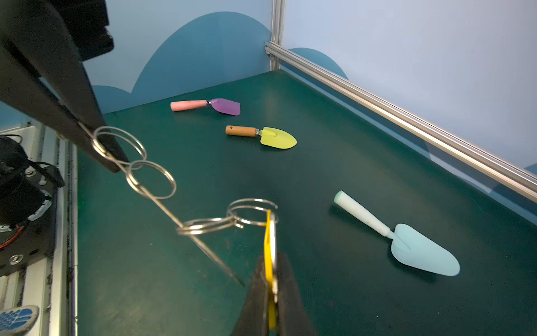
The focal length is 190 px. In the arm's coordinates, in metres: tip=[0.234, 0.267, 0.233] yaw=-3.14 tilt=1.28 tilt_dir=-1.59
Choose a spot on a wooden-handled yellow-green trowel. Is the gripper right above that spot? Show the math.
Wooden-handled yellow-green trowel: pixel (276, 138)
Going straight down, the gripper lands at: (268, 260)
Error right in the image ≈ 0.038 m
Error up in the image ≈ 0.347 m
Image right, in the arm's axes = (cos(yaw), sin(yaw)) = (cos(-3.14), sin(-3.14)) = (-1.000, -0.002)
Image up, in the arm's axes = (-sin(yaw), cos(yaw)) = (0.002, -1.000)
Move = error right · image right + error up · image up = 0.038 · (-1.000, -0.002) + 0.347 · (0.002, -1.000) = (-0.037, -0.347) m
Target = tip + move = (0.234, 0.267) + (-0.037, -0.347) = (0.197, -0.080) m
Length of the move = √((-0.037)² + (-0.347)²) = 0.349 m
Lined up (within 0.02 m)? 0.349 ≥ 0.02, so no
